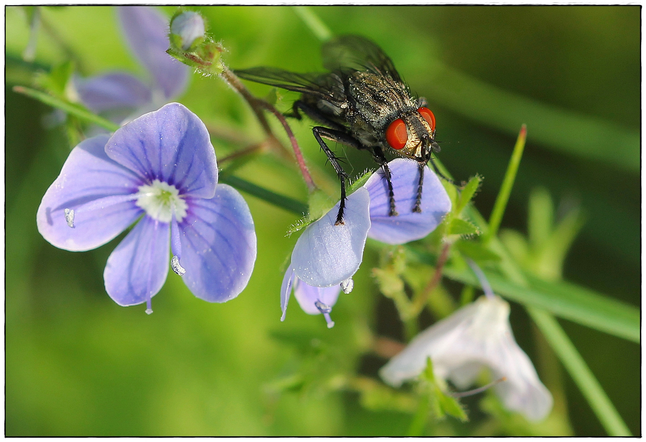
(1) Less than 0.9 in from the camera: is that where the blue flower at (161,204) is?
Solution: no
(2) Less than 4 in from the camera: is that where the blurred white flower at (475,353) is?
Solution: yes
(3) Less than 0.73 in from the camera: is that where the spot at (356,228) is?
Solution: no
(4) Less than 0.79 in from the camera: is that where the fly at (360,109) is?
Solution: no
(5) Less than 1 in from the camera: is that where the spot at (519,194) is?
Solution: no
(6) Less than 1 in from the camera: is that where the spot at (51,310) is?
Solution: no
